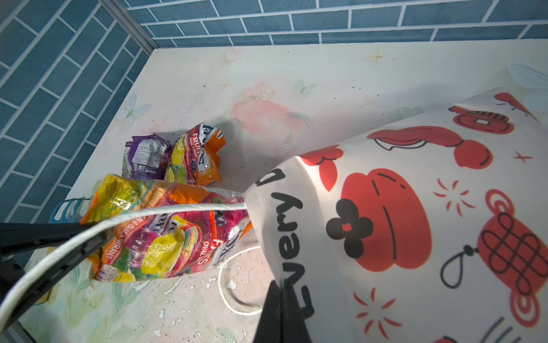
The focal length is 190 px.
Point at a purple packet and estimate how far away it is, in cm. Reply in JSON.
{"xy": [147, 151], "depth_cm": 36.9}
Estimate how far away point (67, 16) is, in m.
0.474
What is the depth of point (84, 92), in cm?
52.5
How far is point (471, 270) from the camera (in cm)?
9.5
